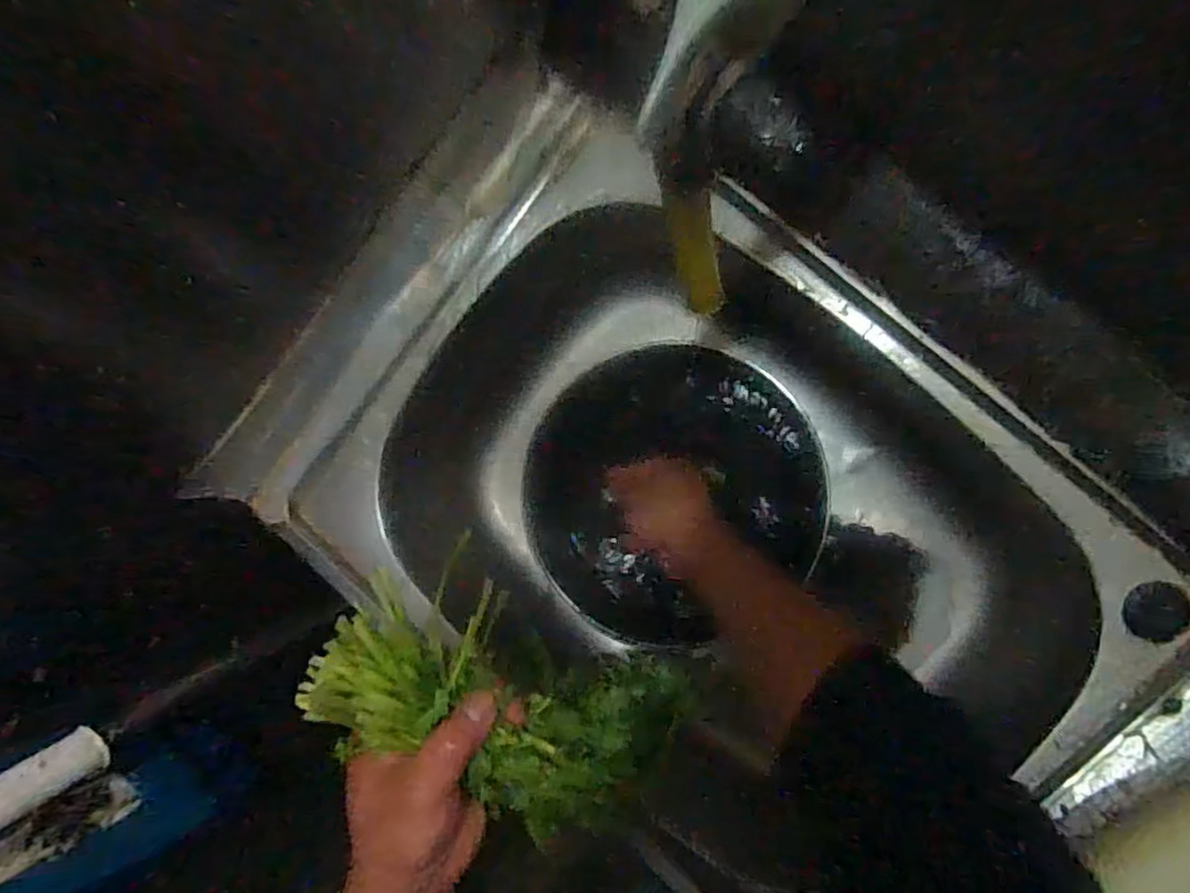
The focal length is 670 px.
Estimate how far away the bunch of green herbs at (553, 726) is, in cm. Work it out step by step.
Opposite edges: (333, 628), (654, 771)
Real size ≈ 20.3 cm
Apparent size = √((654 − 333)² + (771 − 628)²) = 351 px
Distance from the camera = focal length × real size ÷ apparent size = 670 × 20.3 ÷ 351 = 38.7 cm
